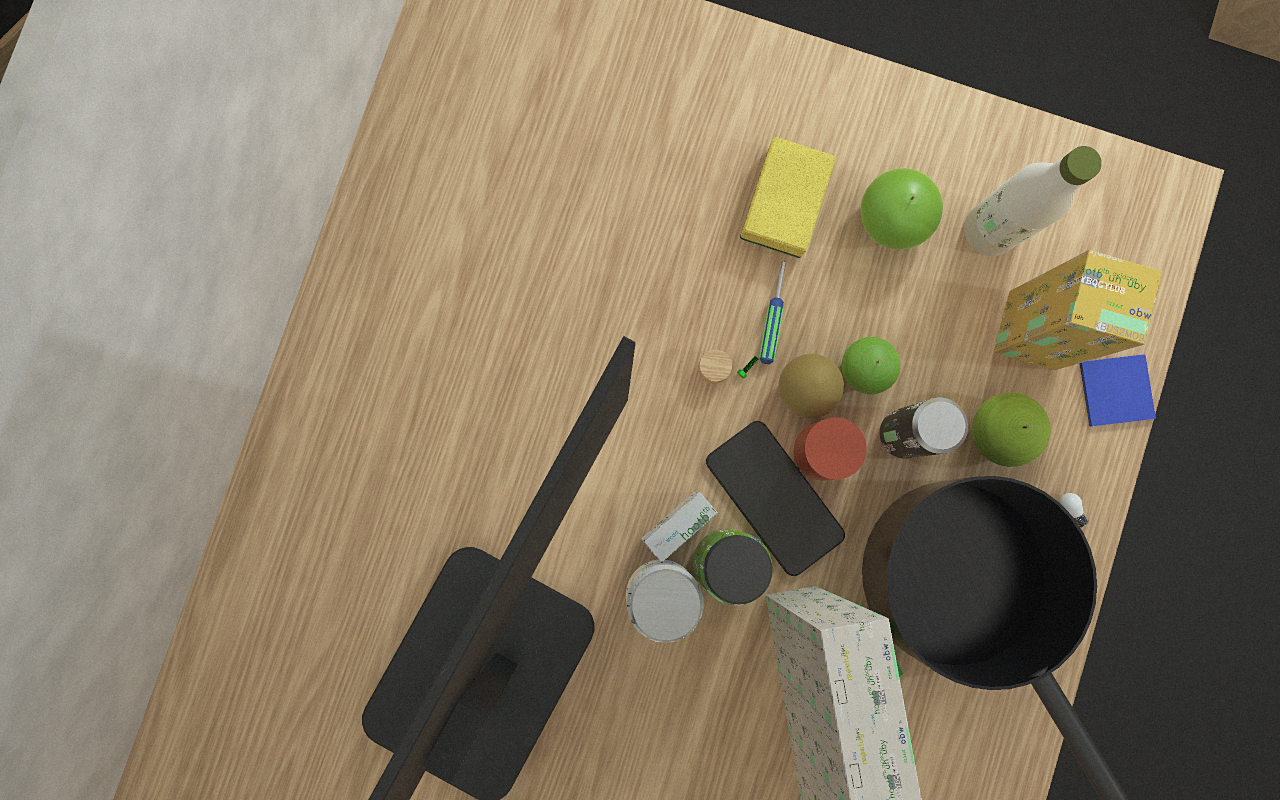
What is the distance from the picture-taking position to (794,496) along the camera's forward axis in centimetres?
112.3

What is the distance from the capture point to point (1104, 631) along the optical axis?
77.48 inches

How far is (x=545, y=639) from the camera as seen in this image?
1102mm

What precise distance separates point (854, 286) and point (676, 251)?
0.638ft

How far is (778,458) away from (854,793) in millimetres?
394

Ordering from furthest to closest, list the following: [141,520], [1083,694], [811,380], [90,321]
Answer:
[1083,694] → [811,380] → [141,520] → [90,321]

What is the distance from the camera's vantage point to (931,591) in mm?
1121

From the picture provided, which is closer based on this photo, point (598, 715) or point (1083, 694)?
point (598, 715)

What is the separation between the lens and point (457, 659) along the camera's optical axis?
23.76 inches

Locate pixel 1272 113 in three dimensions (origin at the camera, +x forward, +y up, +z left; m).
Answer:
(2.064, 0.550, -1.215)

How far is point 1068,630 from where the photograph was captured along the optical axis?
1.039 meters

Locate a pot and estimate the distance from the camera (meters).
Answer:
(989, 592), 1.123 meters

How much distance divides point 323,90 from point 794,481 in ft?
1.996

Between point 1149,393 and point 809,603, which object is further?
point 1149,393

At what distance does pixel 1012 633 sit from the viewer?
1120mm

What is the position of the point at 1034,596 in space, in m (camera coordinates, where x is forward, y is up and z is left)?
(1.123, -0.205, -0.412)

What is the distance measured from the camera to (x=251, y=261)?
991mm

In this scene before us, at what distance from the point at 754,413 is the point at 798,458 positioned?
0.068 meters

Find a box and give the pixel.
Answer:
(679, 526)
